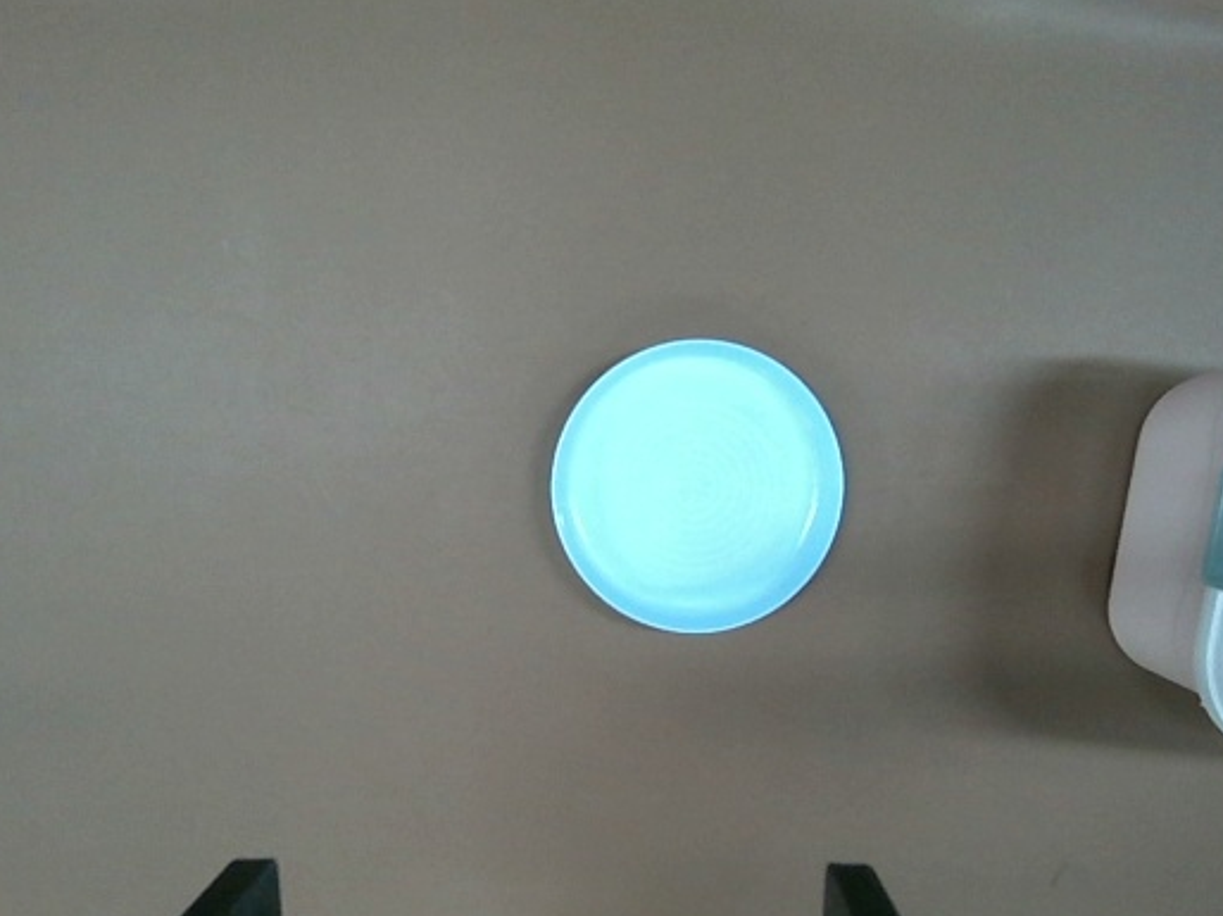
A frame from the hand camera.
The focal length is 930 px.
Width of the light blue plate greater than 9 cm? Yes
